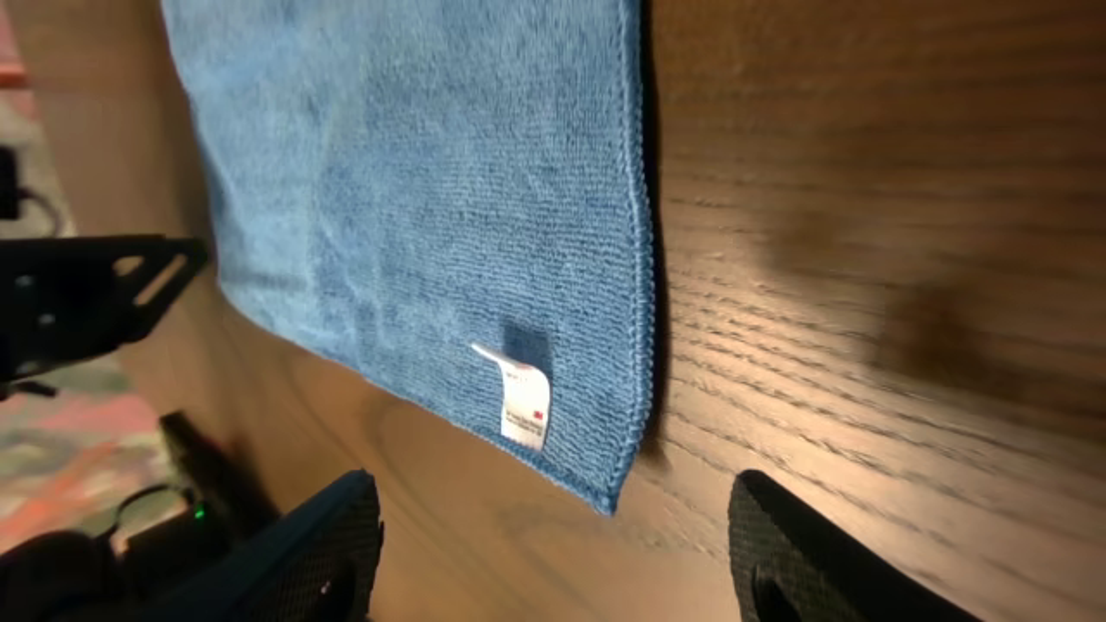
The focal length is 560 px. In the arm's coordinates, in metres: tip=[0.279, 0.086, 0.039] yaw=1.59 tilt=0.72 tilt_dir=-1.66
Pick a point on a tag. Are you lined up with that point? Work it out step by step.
Tag: at (524, 420)
Where the gripper would land if lowered vertically: (698, 396)
Error right in the image: about -0.056 m
Error up in the image: about -0.028 m
Image right, in the arm's axes = (cos(yaw), sin(yaw)) = (cos(1.59), sin(1.59)) = (-0.019, 1.000)
Image up, in the arm's axes = (-sin(yaw), cos(yaw)) = (-1.000, -0.019)
Move = error right * image right + error up * image up = -0.056 * (-0.019, 1.000) + (-0.028) * (-1.000, -0.019) = (0.029, -0.055) m
New position = tip + move = (0.279, 0.086) + (0.029, -0.055) = (0.308, 0.031) m
Length of the move = sqrt(0.029^2 + (-0.055)^2) = 0.062 m
Lined up (within 0.02 m)? 0.062 >= 0.02, so no
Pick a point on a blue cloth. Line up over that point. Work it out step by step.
Blue cloth: at (420, 123)
Where the gripper would land if lowered vertically: (698, 396)
Error right in the image: about -0.100 m
Error up in the image: about 0.059 m
Image right, in the arm's axes = (cos(yaw), sin(yaw)) = (cos(1.59), sin(1.59)) = (-0.019, 1.000)
Image up, in the arm's axes = (-sin(yaw), cos(yaw)) = (-1.000, -0.019)
Move = error right * image right + error up * image up = -0.100 * (-0.019, 1.000) + 0.059 * (-1.000, -0.019) = (-0.057, -0.101) m
New position = tip + move = (0.279, 0.086) + (-0.057, -0.101) = (0.222, -0.015) m
Length of the move = sqrt((-0.057)^2 + (-0.101)^2) = 0.116 m
Already lined up (within 0.02 m)? 0.116 >= 0.02, so no
